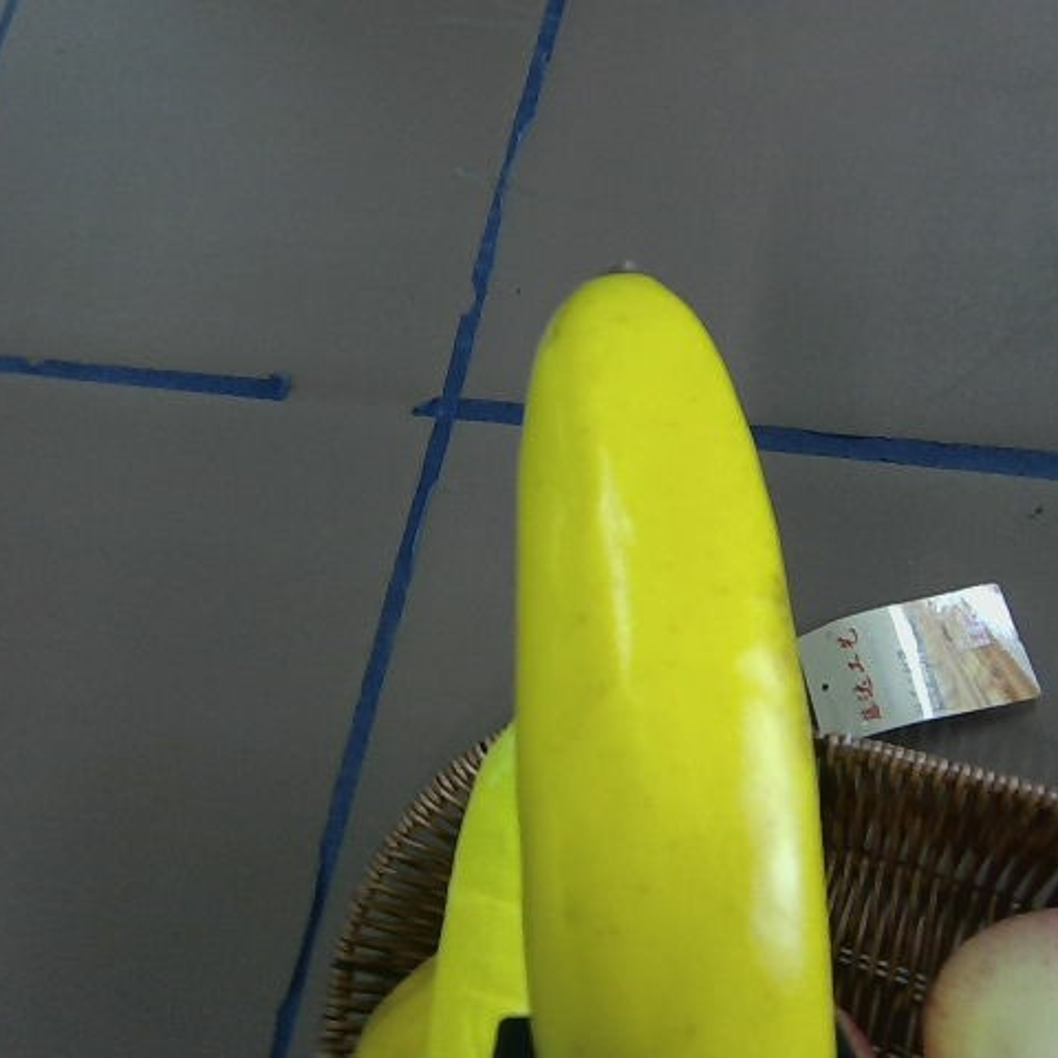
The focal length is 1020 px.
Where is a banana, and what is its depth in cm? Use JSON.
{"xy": [668, 792], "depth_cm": 10.9}
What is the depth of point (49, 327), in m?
0.563
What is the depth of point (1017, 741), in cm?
33.7
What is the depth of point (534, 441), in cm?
14.2
